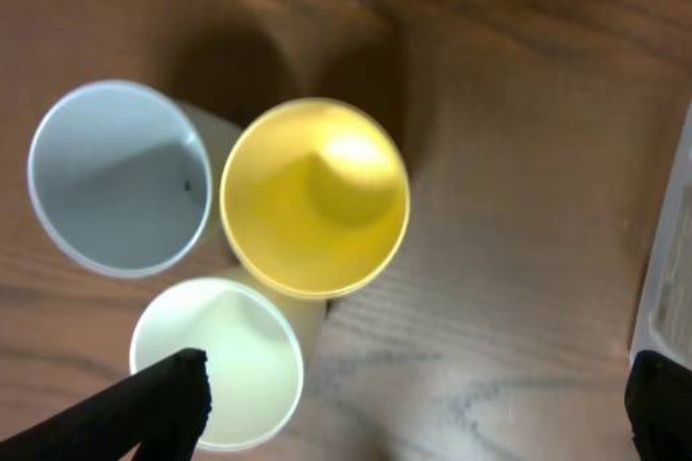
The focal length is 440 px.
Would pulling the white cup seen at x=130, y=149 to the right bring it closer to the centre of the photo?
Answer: Yes
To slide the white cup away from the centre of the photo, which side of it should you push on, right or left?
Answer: Right
